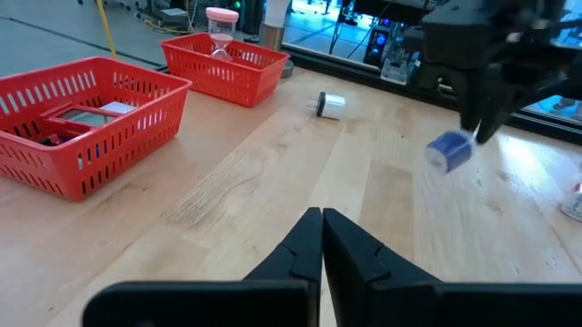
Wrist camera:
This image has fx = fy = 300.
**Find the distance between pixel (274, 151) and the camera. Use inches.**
12.5 inches

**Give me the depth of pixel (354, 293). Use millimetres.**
69 millimetres

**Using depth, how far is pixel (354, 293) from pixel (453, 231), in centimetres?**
23.1 centimetres

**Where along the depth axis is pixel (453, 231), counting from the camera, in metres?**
0.259 metres

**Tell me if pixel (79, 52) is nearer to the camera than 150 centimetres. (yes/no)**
no

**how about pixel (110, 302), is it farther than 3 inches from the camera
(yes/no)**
no

